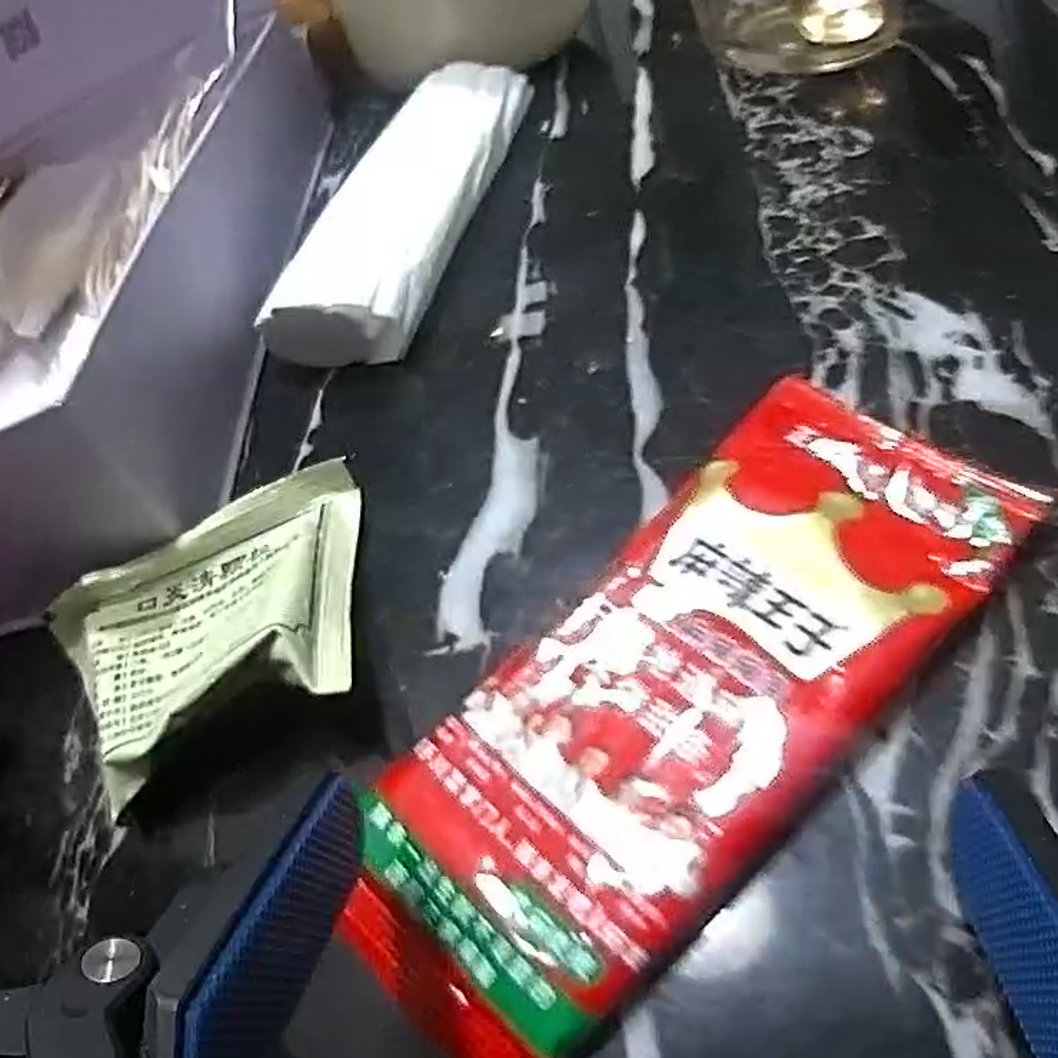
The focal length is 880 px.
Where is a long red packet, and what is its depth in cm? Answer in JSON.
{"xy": [551, 844], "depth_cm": 12.4}
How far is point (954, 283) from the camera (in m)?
0.191
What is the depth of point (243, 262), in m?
0.220
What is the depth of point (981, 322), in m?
0.182
